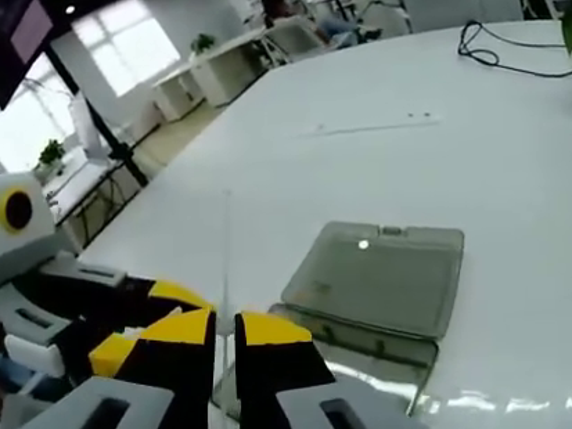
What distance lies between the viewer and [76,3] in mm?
3009

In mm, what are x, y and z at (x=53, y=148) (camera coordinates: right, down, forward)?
(-2473, -662, 2358)

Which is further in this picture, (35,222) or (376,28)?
(376,28)

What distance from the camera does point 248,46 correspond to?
389.6 cm

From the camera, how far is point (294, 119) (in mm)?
685

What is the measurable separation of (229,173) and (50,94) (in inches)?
186.76

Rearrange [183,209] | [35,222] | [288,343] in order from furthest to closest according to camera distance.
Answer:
[183,209]
[35,222]
[288,343]

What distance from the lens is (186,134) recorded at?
3.695 metres

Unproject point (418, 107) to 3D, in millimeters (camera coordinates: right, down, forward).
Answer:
(264, -193, 496)

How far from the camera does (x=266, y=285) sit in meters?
0.358

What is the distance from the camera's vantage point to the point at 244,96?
1.046m

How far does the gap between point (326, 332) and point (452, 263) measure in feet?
0.445

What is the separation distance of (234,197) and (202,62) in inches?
144.15

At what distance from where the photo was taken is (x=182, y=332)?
3.37 inches

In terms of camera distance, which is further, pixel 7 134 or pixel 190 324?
pixel 7 134

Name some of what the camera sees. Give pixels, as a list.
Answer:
- thin clear divider [227,244]

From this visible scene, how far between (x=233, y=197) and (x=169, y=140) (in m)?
3.792

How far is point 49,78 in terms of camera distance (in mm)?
3135
